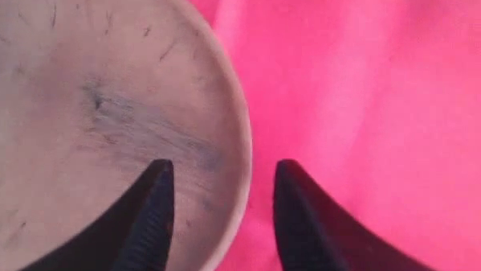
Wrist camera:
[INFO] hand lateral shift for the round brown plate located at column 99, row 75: left 0.051 m
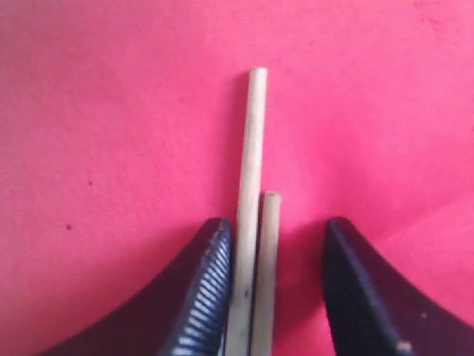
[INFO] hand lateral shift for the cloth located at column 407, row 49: right 0.035 m
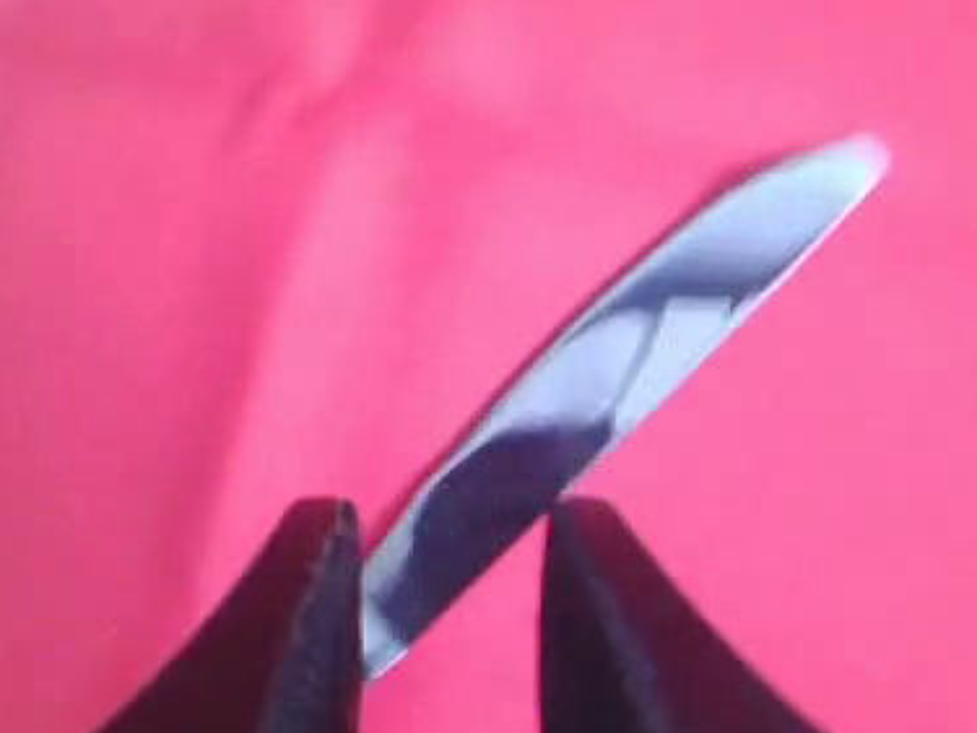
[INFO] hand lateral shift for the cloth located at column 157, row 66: left 0.044 m
